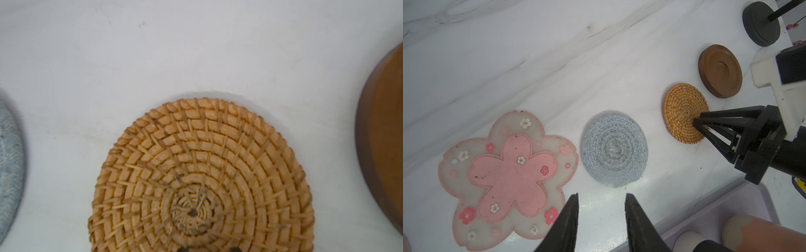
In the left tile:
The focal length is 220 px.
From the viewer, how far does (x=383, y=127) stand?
0.299 feet

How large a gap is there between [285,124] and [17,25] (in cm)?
17.4

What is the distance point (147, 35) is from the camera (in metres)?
0.129

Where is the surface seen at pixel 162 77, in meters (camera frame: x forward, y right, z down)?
(0.122, -0.021, -0.025)

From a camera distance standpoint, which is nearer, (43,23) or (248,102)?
(248,102)

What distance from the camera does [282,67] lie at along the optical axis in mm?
112

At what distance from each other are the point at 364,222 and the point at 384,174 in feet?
0.070

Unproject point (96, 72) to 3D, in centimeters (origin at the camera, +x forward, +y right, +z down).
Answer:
(12.9, -6.1, -2.8)

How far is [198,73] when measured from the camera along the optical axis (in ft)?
0.389

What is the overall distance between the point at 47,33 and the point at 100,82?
5.1 centimetres

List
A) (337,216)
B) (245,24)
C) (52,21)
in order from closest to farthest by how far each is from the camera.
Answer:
(337,216), (245,24), (52,21)

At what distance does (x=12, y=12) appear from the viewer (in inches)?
5.86

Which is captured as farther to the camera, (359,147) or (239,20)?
(239,20)

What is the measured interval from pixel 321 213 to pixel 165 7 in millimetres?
131

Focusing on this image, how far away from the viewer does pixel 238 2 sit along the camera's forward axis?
12.4cm

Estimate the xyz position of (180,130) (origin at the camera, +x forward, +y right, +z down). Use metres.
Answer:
(0.104, -0.010, 0.002)

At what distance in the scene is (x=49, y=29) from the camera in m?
0.141

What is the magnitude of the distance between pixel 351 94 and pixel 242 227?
0.079 metres

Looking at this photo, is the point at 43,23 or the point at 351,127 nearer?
the point at 351,127

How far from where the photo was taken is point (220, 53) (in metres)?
0.119

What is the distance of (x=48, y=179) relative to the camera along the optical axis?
0.391ft

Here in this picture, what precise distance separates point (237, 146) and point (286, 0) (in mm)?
80

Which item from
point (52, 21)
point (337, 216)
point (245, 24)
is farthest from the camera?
point (52, 21)
